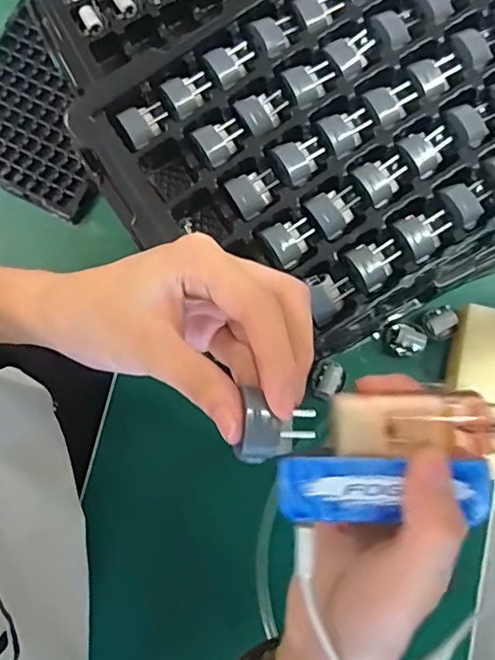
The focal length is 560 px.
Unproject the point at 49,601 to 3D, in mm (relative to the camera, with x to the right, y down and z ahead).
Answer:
(-128, 171, 361)

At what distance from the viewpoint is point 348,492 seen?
0.218m

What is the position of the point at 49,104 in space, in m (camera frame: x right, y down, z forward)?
(-0.452, -0.515, 1.211)

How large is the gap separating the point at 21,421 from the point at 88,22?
0.325m

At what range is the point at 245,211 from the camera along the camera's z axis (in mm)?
329

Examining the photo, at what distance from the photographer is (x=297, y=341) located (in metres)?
0.229

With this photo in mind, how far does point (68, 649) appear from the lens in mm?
359

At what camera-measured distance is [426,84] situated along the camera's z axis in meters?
0.335

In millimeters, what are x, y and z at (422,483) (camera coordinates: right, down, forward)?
(62, 54, 211)

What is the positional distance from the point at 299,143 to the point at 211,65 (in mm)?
73

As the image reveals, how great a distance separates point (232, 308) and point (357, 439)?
0.069 metres

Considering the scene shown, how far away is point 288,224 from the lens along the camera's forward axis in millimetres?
329

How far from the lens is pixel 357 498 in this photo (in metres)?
0.218

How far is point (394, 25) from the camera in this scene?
33.8 centimetres

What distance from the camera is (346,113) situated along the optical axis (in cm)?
33.0
